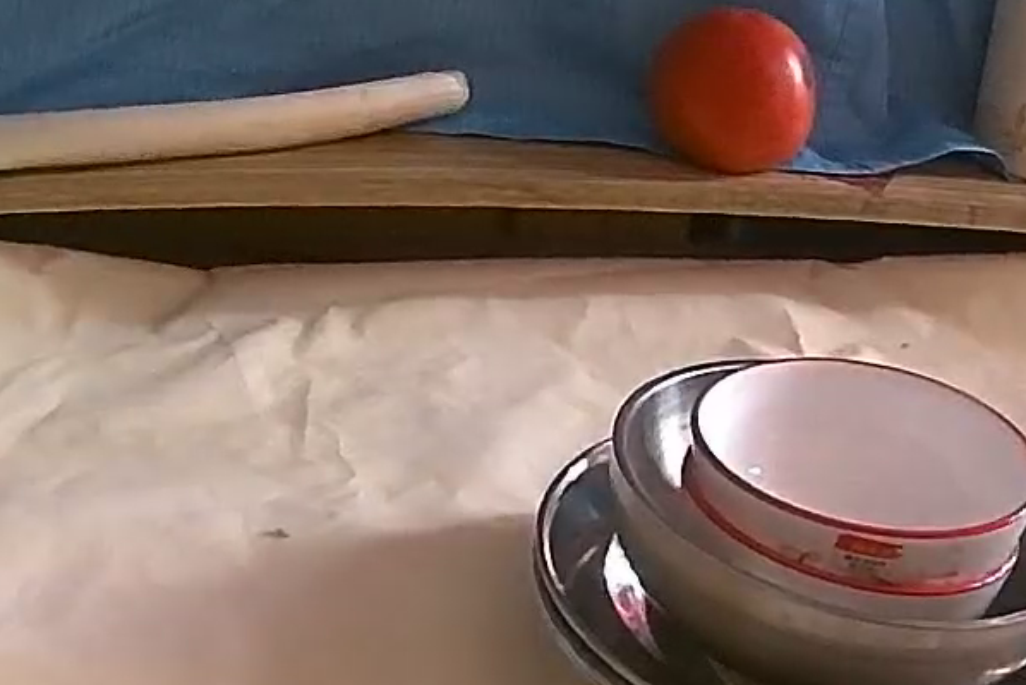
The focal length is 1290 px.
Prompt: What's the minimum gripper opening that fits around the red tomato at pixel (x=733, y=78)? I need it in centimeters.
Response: ~6.8 cm

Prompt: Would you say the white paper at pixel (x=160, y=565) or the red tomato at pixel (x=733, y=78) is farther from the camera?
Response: the red tomato

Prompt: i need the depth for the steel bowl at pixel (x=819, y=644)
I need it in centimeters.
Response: ~27.2 cm

